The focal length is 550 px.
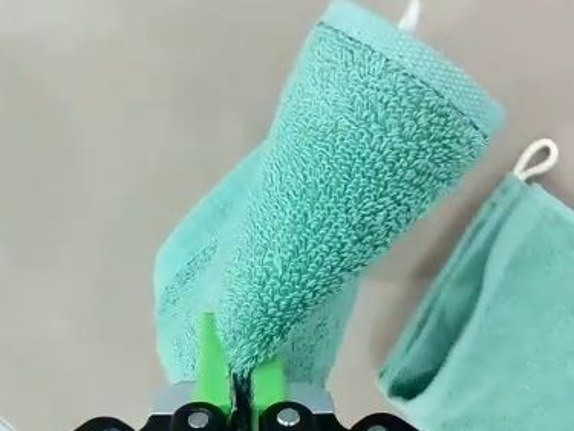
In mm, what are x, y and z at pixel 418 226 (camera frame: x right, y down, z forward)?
(89, 8, 367)

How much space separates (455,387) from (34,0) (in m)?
0.451

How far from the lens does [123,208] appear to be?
1.410ft

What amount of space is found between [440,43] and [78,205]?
0.311 metres

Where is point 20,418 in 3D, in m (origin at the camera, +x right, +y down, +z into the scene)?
(-0.273, 0.215, 0.506)

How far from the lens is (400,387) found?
34.1cm

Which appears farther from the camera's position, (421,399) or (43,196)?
(43,196)

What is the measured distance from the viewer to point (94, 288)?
1.476 ft

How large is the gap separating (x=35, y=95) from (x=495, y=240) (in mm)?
384

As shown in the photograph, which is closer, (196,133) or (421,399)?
(421,399)

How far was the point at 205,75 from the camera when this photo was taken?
1.293ft

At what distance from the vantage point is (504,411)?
1.072 ft

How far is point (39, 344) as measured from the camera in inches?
18.91

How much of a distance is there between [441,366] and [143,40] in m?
0.318

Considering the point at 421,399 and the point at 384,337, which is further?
the point at 384,337

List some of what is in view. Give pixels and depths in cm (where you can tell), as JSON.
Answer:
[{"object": "flat towel", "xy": [544, 347], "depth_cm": 32.2}, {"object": "held towel", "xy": [320, 243]}]

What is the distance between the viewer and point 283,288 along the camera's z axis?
13.7 cm

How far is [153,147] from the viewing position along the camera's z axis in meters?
0.414
